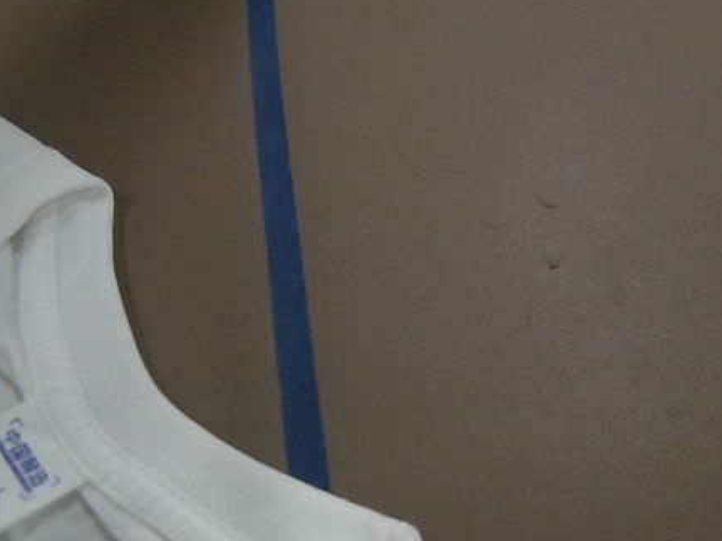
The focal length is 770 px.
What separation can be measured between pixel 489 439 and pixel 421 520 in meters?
0.03

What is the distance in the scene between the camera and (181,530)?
0.607 ft

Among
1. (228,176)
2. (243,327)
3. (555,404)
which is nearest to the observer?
(555,404)

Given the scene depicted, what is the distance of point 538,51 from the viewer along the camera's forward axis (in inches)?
10.41

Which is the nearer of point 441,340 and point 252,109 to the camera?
point 441,340

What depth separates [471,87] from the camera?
25.8 cm

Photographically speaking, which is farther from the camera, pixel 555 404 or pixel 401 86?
pixel 401 86

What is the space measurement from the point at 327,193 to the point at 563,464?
0.11 meters

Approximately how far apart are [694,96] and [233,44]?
6.21 inches

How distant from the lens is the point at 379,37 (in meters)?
0.28

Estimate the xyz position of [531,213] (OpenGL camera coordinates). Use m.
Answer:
(0.050, 0.017, -0.227)

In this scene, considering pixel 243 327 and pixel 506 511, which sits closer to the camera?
pixel 506 511

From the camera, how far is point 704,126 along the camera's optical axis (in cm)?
23.8

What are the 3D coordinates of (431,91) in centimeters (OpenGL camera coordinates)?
(2.3, 5.9, -26.0)

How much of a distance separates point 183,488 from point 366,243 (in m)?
0.09

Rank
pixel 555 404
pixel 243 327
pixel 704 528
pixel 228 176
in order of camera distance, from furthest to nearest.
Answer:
pixel 228 176 → pixel 243 327 → pixel 555 404 → pixel 704 528

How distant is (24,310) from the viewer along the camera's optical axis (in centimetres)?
22.7

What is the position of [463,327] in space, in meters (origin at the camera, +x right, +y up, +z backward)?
(0.028, -0.015, -0.209)

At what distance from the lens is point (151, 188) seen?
0.25 metres

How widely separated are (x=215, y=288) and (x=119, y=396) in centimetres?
4.0

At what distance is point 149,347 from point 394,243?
0.07 meters

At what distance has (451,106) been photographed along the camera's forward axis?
10.04 inches

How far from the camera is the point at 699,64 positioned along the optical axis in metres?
0.25
